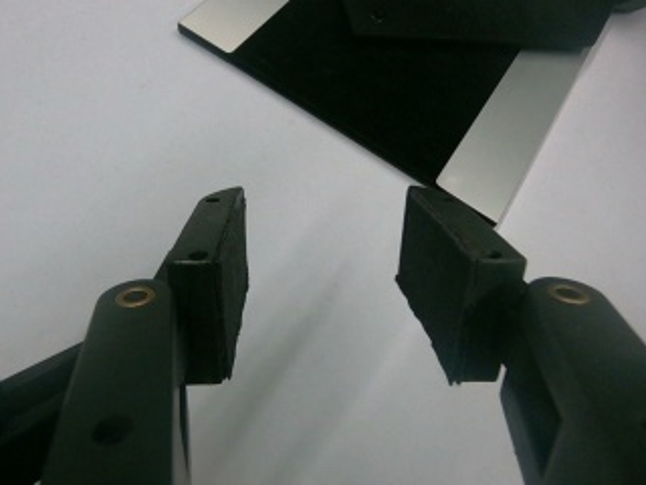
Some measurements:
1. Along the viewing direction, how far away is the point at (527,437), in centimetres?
Roughly 7.2 cm from the viewpoint.
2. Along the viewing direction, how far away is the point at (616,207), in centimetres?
Roughly 19.7 cm from the viewpoint.
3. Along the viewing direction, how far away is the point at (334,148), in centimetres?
Roughly 18.1 cm from the viewpoint.
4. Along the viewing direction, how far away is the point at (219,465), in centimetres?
Roughly 12.8 cm from the viewpoint.
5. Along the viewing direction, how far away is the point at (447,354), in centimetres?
Roughly 9.0 cm from the viewpoint.
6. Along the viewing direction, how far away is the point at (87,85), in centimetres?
Roughly 17.2 cm from the viewpoint.
